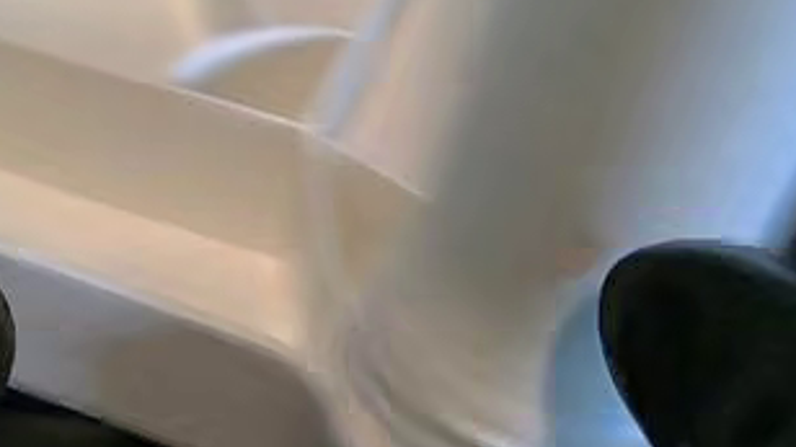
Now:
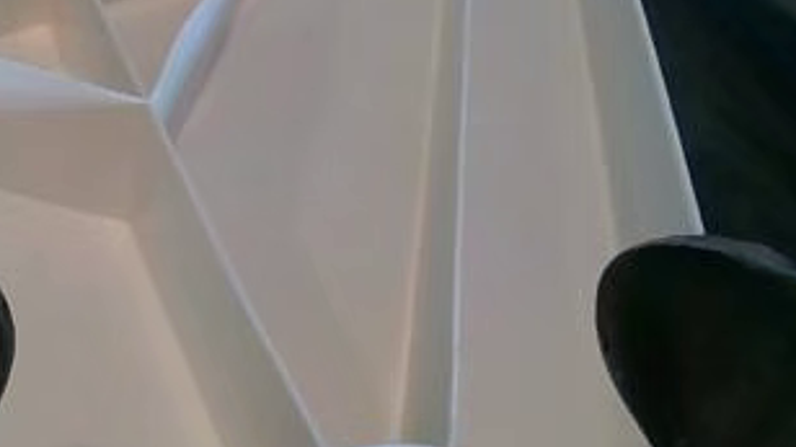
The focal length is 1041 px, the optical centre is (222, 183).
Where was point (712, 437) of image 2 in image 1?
on the gripper
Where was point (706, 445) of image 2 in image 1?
on the gripper
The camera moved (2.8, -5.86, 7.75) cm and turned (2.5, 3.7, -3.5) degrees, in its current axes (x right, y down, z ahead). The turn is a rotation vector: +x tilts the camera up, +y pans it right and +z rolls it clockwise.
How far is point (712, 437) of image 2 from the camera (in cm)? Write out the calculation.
Same point in image 1: it moves with the camera, so can't triangulate
Depth by eye ≈ 8.3 cm
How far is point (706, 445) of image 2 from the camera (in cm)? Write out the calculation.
Same point in image 1: it moves with the camera, so can't triangulate
Depth by eye ≈ 8.3 cm
